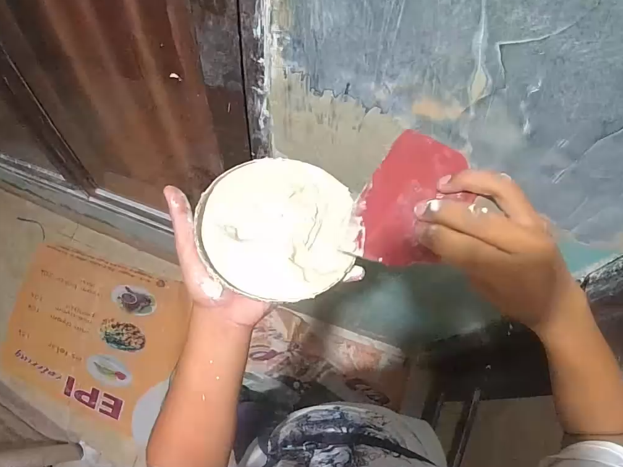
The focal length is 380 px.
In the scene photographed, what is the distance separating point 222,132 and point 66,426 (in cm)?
138.8

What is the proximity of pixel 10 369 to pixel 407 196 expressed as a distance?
6.154 feet

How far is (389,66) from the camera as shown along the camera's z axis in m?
0.385

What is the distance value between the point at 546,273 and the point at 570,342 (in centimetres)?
10.1

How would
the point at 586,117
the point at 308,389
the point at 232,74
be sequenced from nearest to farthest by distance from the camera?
the point at 586,117, the point at 232,74, the point at 308,389

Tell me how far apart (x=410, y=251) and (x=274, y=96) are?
1.077 ft

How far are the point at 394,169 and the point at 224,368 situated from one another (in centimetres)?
23.9

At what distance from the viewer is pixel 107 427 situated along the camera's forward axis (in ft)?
4.105

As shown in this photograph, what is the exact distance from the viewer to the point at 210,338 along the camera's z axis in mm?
332

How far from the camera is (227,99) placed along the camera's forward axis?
552 millimetres

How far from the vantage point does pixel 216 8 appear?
1.298 feet

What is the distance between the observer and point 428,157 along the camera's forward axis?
0.966 ft

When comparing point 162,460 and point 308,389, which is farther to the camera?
point 308,389

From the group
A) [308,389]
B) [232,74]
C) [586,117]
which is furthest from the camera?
[308,389]

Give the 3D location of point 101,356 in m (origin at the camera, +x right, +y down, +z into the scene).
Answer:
(-0.897, 0.492, 1.371)

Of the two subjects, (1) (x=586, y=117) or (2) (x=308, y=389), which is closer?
(1) (x=586, y=117)

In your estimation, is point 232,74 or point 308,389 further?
point 308,389

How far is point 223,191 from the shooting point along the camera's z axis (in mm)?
354

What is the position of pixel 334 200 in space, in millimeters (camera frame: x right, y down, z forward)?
(23, -33, 374)

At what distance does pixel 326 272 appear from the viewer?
0.330m

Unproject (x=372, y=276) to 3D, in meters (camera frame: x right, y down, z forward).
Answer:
(0.148, 0.104, 0.912)

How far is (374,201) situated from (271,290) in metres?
0.114

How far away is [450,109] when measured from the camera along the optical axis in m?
0.400
